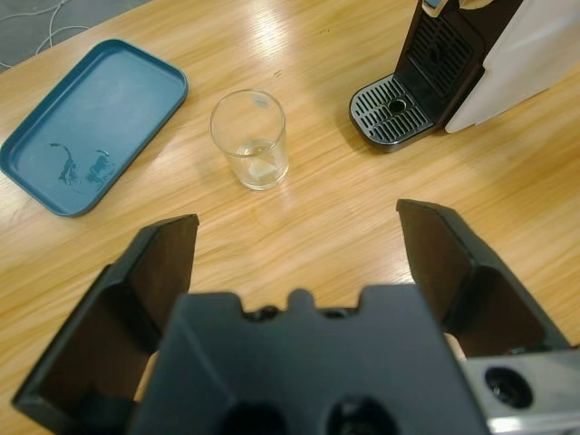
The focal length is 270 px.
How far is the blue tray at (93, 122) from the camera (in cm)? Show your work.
Actual size ≈ 24.4 cm
Edges: (31, 195), (150, 54)
Size in pixels = √((150 - 31)² + (195 - 54)²) = 185 px
Depth = focal length × actual size / size in pixels = 270 × 24.4 / 185 = 35.6 cm
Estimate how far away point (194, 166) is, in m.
0.336
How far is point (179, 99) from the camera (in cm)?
34.7
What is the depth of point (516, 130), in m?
0.327
